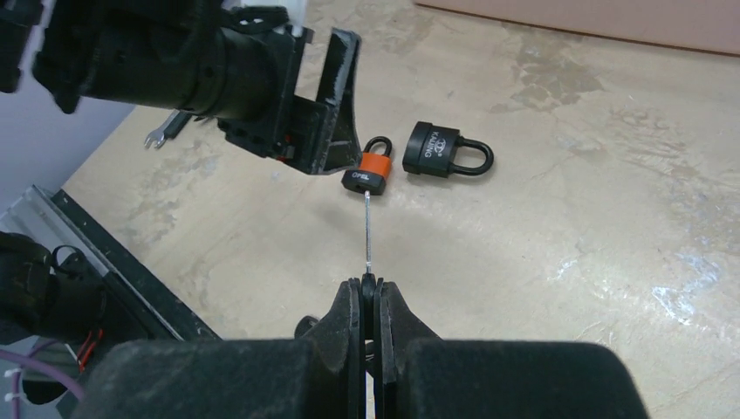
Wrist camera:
Operator: Please compare pixel column 406, row 70 and pixel column 702, row 336 and say which is nearer to the camera.
Robot: pixel column 702, row 336
Operator: Report the point-to-point distance between pixel column 52, row 370 and pixel column 202, row 372. Use meters.
Robot: 0.524 m
Operator: Please compute the straight-line distance between pixel column 594, row 61 and pixel column 559, row 104. Use meters.
Robot: 0.069 m
Operator: Give the 3D distance separating pixel column 89, row 314 and pixel column 406, row 70. Use meters.
Robot: 0.471 m
Operator: Estimate how far from the lens pixel column 559, row 104 is. Use meters.
Robot: 0.403 m
Operator: Would you say pixel column 202, row 372 or pixel column 89, row 314 is farther from the camera?
Robot: pixel column 89, row 314
